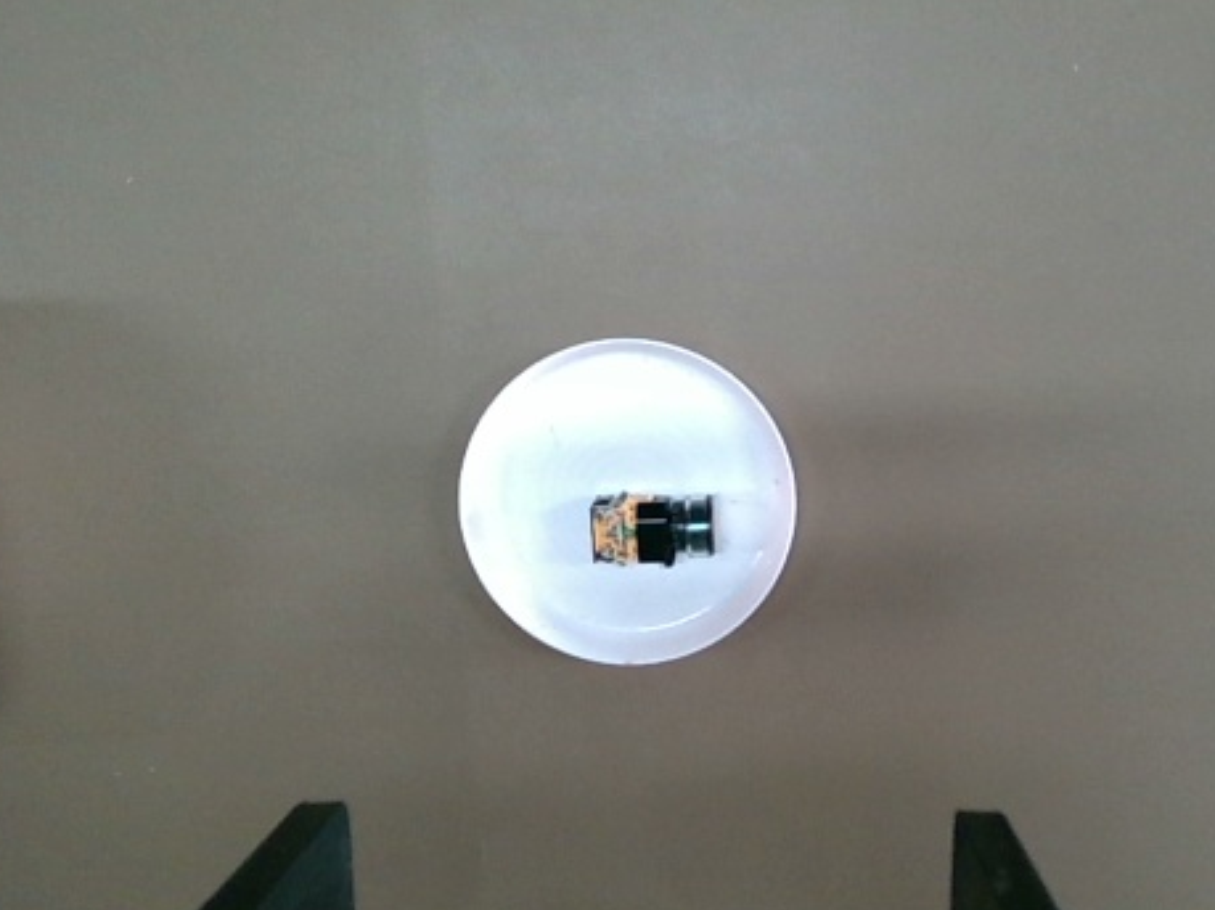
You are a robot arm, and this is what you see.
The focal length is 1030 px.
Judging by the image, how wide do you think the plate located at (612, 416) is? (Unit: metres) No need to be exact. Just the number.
0.19

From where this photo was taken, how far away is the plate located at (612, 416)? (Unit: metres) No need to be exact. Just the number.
0.57

